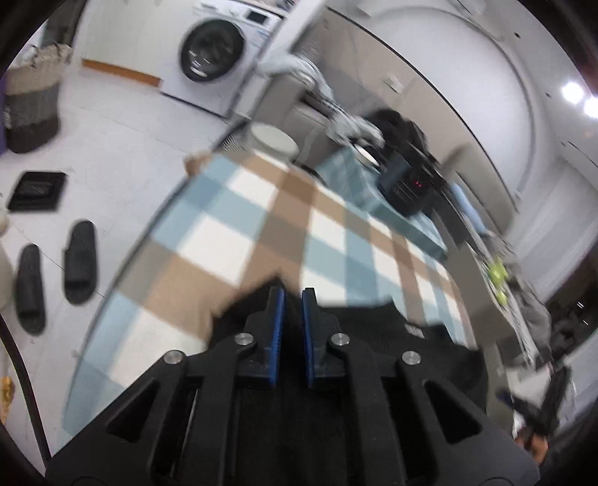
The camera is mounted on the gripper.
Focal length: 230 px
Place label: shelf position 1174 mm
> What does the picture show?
A black two-fingered gripper is over dark fabric at a checked surface in a tiled room, with household items around it.
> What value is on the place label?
The place label gives 1174 mm.
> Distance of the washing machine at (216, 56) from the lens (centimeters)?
111.8cm
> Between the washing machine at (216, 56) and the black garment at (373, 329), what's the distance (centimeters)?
167.8cm
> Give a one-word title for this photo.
Laundry
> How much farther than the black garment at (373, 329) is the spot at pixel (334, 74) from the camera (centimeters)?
135.8cm
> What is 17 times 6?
17 times 6 is 102.
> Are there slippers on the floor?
Yes, a pair of dark slippers is on the floor.
